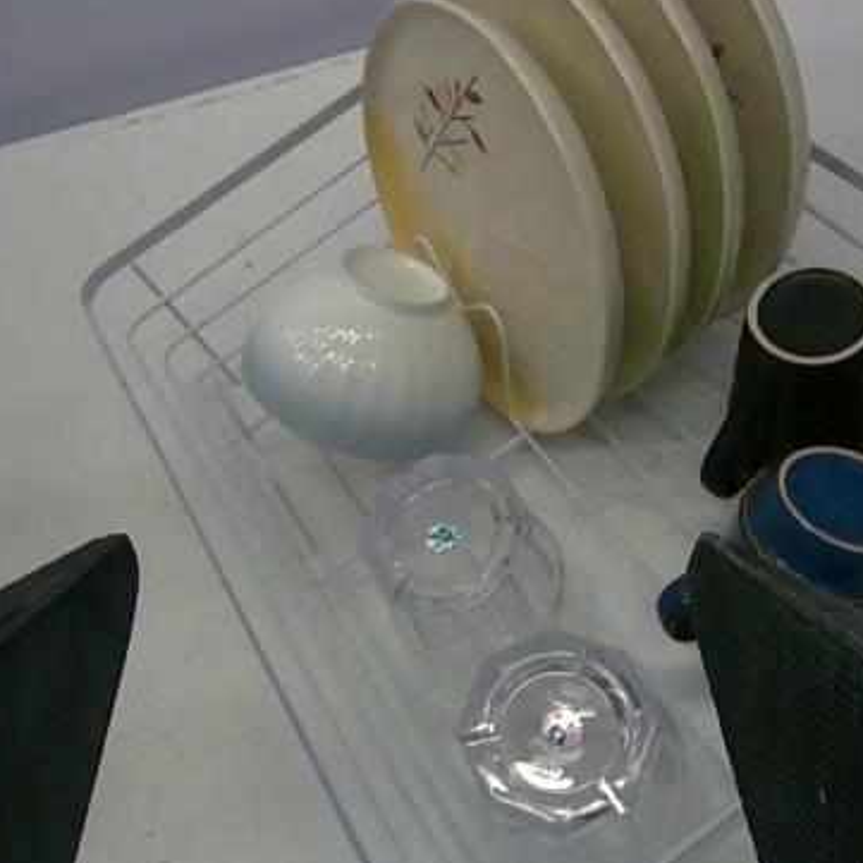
Query: Moving 100 millimetres along the pointing direction, do the gripper's fingertips undershoot the dish rack at pixel 276,507?
[A] No
[B] Yes
Result: B
Query: Which sideways move, left or right, gets the gripper away from the blue cup at pixel 833,515?
[A] right
[B] left
Result: B
Query: On the image's horizontal axis, does the dish rack at pixel 276,507 fall left or right of the dark cup at pixel 811,364?
[A] right
[B] left
Result: B
Query: Relative to the photo, should the blue cup at pixel 833,515 be pushed down or up so it arrives at the dark cup at pixel 811,364?
[A] up
[B] down
Result: A
Query: In the image, does the gripper appear to the left of the white bowl at pixel 359,359?
[A] No
[B] Yes
Result: A
Query: In this photo, which way must the dish rack at pixel 276,507 travel vertically to reach the dark cup at pixel 811,364: up or down?
[A] up
[B] down
Result: A
